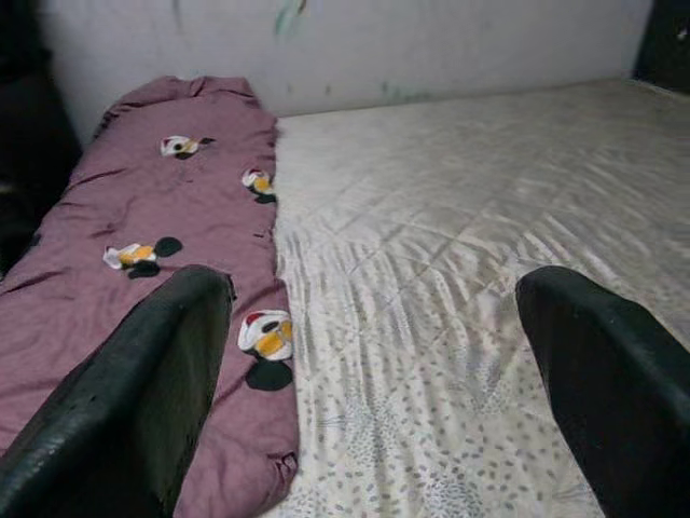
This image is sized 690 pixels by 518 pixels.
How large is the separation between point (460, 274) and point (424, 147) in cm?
52.5

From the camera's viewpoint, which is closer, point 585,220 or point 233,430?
point 233,430

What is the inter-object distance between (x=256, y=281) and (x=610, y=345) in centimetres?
64.9

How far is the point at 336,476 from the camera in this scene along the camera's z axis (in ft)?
1.533

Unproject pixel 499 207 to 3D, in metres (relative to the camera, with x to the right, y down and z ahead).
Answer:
(0.311, -0.096, 0.875)

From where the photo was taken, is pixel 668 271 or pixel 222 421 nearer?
pixel 222 421

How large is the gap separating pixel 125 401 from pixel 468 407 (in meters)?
0.518

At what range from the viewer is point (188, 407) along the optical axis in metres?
0.078

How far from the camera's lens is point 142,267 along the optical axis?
76.4 cm

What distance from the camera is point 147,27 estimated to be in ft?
4.107

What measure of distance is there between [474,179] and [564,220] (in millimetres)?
224

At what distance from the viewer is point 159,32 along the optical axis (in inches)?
49.76

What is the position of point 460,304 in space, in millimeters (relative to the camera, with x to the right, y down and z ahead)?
(176, 73, 660)

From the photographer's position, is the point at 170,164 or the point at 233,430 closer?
the point at 233,430

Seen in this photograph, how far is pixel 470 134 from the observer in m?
1.197

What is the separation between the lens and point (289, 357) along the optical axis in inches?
23.20

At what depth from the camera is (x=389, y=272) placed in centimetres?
73.4

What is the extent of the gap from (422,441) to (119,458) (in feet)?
1.584

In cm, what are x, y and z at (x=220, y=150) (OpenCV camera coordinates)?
(-31.4, -27.0, 113.2)

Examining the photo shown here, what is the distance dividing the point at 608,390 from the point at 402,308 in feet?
1.961

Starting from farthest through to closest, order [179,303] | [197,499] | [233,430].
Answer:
[233,430], [197,499], [179,303]

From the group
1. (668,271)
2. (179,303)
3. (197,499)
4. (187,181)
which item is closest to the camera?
(179,303)

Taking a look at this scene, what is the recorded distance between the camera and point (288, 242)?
828mm
